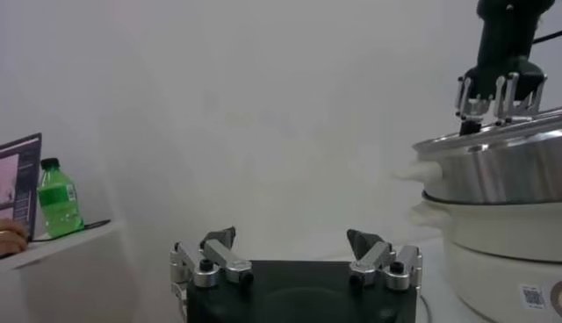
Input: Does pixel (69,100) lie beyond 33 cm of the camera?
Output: Yes.
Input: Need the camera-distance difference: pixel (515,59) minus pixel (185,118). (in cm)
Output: Roughly -40.3 cm.
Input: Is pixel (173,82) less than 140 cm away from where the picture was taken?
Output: Yes.
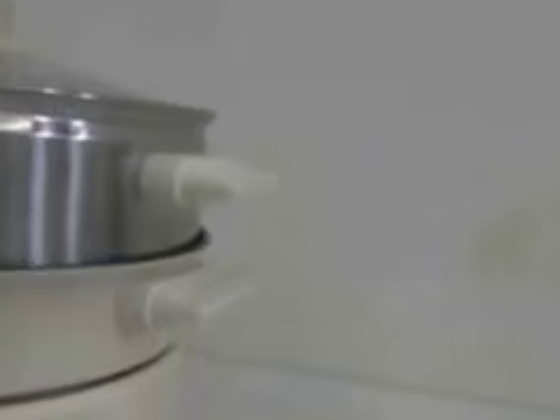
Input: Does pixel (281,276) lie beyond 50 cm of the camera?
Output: Yes.
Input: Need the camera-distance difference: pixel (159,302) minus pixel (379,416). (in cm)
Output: Roughly -22.6 cm.
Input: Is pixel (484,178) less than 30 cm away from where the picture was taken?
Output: No.
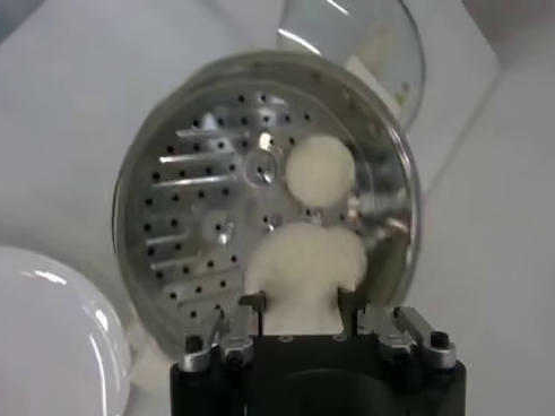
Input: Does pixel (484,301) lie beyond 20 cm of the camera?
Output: Yes.
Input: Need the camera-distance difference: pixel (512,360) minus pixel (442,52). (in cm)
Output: Roughly -26.8 cm.
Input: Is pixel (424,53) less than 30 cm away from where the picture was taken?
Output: No.
